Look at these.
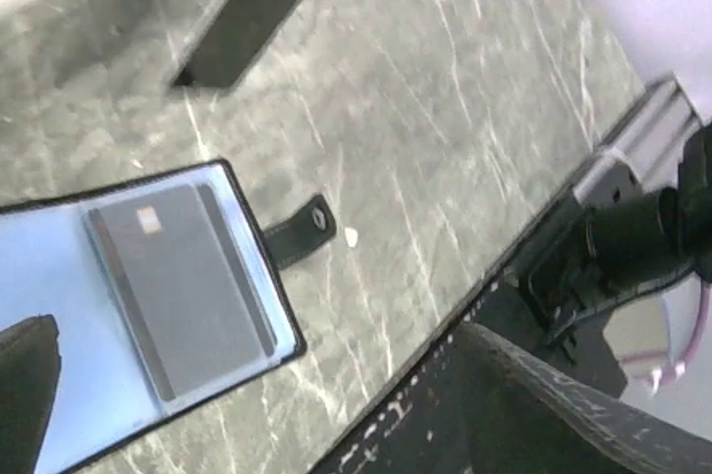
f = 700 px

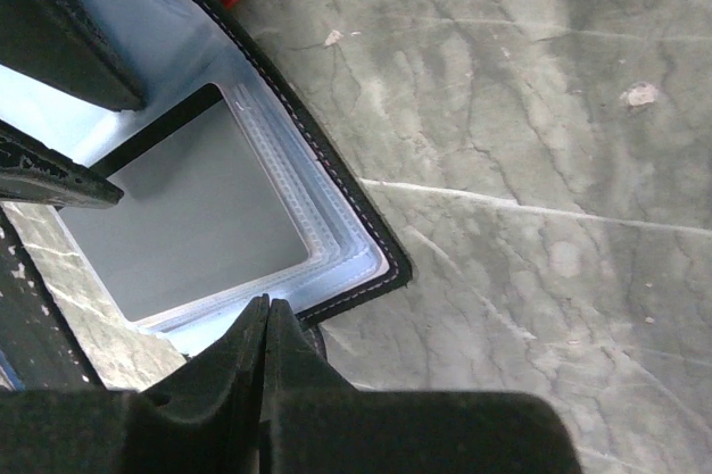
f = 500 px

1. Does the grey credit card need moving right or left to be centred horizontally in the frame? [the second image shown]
right
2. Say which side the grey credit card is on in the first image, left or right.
left
